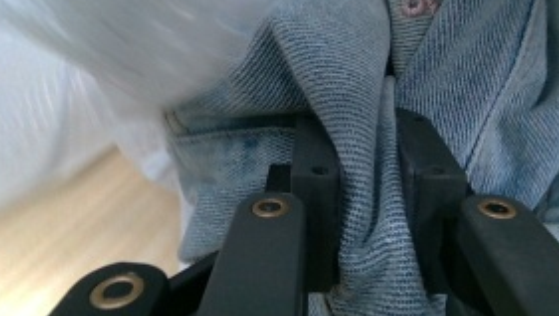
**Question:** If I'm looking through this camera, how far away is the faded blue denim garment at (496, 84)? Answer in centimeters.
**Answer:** 9.9

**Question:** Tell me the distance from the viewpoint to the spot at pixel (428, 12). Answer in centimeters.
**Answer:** 9.9

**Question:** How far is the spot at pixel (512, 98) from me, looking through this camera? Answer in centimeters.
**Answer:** 10.1

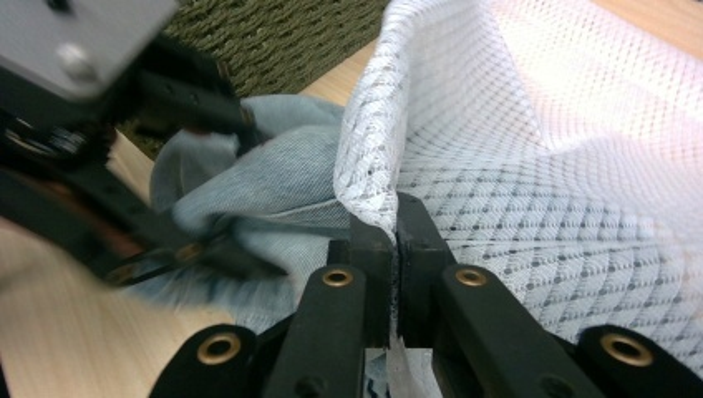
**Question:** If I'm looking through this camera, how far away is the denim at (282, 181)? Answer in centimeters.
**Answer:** 14.0

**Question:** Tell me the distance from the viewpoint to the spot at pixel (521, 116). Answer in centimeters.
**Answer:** 23.3

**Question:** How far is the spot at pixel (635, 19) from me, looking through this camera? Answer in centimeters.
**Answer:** 31.2

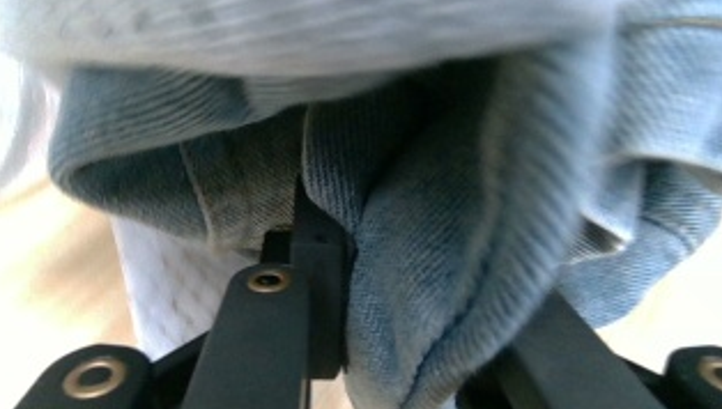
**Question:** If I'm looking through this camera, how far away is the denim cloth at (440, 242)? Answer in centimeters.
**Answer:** 7.3

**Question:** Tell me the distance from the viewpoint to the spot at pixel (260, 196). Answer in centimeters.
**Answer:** 9.2

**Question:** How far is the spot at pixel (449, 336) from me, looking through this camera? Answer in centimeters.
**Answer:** 7.1

